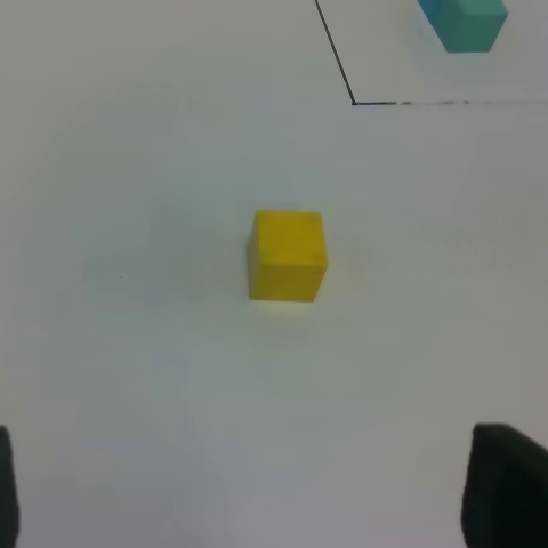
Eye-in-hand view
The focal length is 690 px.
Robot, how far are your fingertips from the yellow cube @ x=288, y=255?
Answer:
26.9 cm
